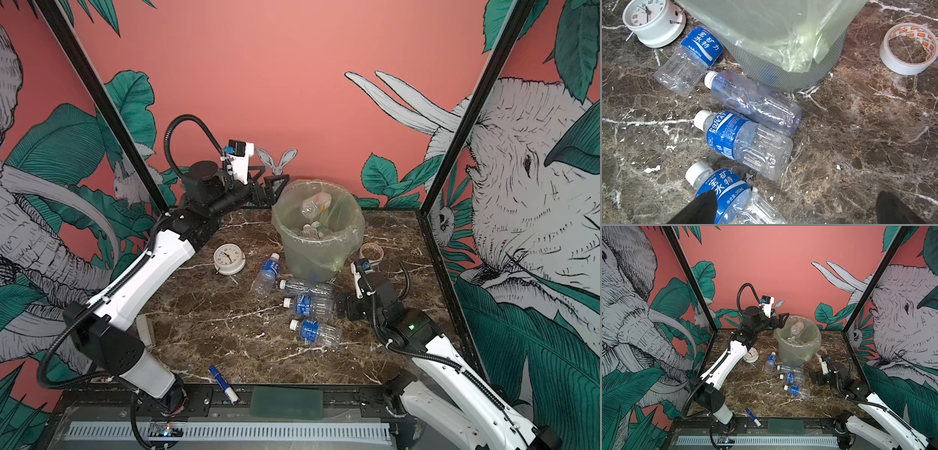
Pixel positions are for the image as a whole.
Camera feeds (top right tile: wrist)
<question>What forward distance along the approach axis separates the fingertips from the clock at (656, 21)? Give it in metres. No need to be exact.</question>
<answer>The clock at (656, 21): 0.33 m.</answer>
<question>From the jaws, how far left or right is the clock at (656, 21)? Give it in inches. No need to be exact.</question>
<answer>Looks like 11 in to the left.</answer>
